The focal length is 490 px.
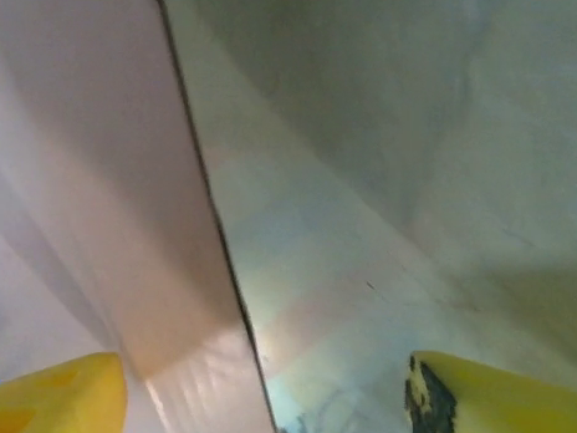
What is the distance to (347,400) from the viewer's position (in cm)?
20.6

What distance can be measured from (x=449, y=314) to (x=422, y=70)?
52 millimetres

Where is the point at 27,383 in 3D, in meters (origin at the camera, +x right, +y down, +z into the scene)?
(-0.041, 0.027, 0.076)

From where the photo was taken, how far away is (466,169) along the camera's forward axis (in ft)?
0.231

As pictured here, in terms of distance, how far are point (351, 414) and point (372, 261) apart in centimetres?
12.6

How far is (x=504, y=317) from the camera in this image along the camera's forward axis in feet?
0.275

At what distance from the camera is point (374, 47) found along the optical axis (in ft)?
0.234

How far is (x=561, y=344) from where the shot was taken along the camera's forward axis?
0.249 feet

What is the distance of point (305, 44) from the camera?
85 mm

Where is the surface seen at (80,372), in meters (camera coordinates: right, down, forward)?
(-0.035, 0.026, 0.080)

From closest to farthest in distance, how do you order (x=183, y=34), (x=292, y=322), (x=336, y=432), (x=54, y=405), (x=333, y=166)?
(x=54, y=405) < (x=333, y=166) < (x=183, y=34) < (x=292, y=322) < (x=336, y=432)

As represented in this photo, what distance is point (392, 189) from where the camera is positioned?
8.9 cm

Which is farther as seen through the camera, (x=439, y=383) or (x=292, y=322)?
(x=292, y=322)

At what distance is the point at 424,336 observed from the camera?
11.2cm

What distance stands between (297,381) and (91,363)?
0.208 m

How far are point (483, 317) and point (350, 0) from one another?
0.058 metres

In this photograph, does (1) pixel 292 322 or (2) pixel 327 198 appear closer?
(2) pixel 327 198

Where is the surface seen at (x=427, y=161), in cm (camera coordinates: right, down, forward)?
(2.1, -0.9, 7.7)

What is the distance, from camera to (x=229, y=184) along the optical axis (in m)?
0.172

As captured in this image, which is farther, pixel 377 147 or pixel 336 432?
pixel 336 432

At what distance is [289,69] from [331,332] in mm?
104

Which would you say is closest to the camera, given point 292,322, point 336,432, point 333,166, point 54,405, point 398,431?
point 54,405

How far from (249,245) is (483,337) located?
11.6 centimetres
